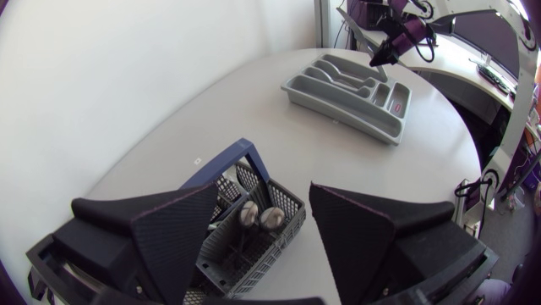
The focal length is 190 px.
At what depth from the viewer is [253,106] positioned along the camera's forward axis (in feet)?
1.927

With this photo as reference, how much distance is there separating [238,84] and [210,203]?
65.2 centimetres

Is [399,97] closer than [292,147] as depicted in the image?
No

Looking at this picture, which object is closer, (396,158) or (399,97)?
(396,158)

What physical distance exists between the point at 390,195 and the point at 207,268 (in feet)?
1.199

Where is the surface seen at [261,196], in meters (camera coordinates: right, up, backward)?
(-0.001, -0.089, -0.282)

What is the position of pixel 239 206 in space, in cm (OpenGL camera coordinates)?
(-3.1, -9.3, -25.1)

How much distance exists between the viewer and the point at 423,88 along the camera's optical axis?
0.526 m

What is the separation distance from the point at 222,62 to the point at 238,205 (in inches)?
25.37

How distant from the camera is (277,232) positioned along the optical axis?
23.1 centimetres

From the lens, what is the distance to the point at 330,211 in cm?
7.9

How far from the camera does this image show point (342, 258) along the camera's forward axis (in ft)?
0.215

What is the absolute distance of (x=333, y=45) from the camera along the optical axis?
1173 millimetres

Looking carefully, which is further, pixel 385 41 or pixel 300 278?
pixel 385 41

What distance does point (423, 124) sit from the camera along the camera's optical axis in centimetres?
41.9

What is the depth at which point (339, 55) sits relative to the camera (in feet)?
2.462
